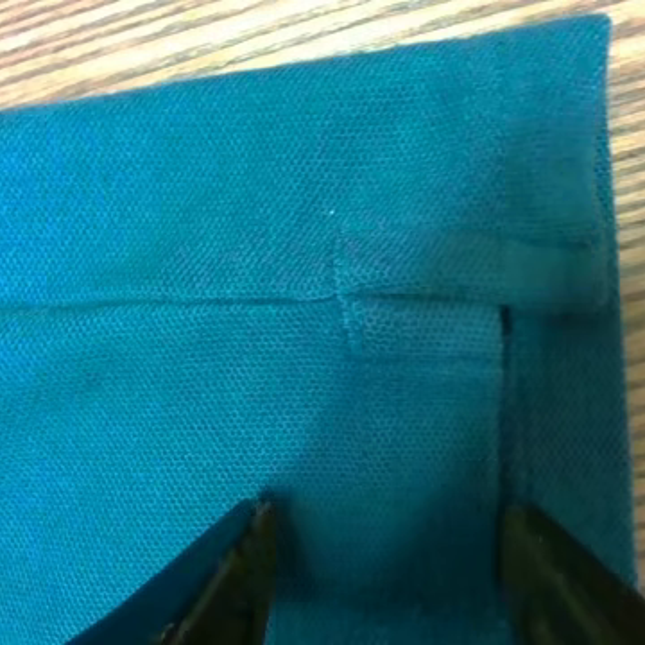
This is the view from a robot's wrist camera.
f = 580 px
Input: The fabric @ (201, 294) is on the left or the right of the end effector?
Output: left
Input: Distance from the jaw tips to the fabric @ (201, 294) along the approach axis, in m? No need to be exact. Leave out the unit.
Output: 0.02
